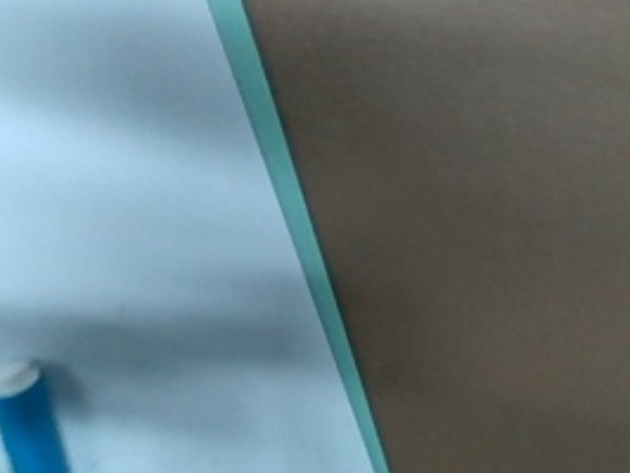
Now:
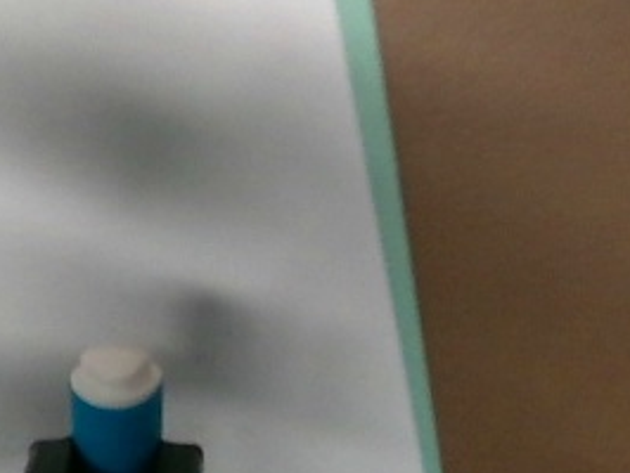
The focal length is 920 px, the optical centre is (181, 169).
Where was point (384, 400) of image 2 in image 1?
[299, 330]
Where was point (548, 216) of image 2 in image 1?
[428, 140]
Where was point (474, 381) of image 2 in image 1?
[382, 303]
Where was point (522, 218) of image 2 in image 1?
[404, 145]
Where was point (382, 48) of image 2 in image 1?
[247, 3]
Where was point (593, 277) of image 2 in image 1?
[480, 193]
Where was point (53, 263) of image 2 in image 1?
out of view
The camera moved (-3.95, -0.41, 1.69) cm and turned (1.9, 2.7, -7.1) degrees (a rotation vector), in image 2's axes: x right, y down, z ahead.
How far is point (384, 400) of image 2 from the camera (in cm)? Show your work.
Match in image 1: (299, 330)
Lens distortion: small
With the camera's turn undone = (299, 330) rotated by (-1.9, -2.7, 7.1) degrees = (233, 372)
Shift in x = 233 − 384 = -151 px
Pixels from centre = 233 − 181 = 52 px
Depth = (focal length × move right − pixels from centre × move ahead) ÷ shift = (920 × (-3.95) − 52 × 1.69) ÷ (-151) = (-3634 − 87.88) ÷ (-151) = -3721.88 ÷ (-151) = 24.6 cm
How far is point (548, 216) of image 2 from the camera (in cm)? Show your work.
Match in image 1: (428, 140)
Lens distortion: small
With the camera's turn undone = (428, 140) rotated by (-1.9, -2.7, 7.1) degrees = (382, 198)
Shift in x = 382 − 548 = -166 px
Pixels from centre = 382 − 181 = 201 px
Depth = (focal length × move right − pixels from centre × move ahead) ÷ shift = (920 × (-3.95) − 201 × 1.69) ÷ (-166) = (-3634 − 339.69) ÷ (-166) = -3973.69 ÷ (-166) = 23.9 cm
